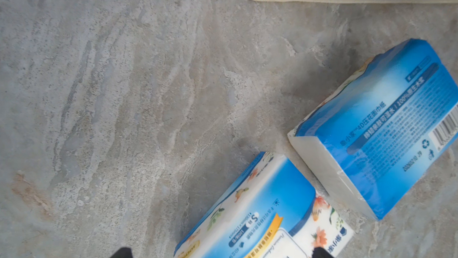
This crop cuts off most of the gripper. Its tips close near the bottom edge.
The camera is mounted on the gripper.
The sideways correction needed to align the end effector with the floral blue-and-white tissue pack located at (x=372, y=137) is 126mm to the right.
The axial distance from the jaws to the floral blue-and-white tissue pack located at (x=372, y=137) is 91mm.
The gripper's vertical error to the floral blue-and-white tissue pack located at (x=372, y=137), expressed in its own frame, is 13mm up.
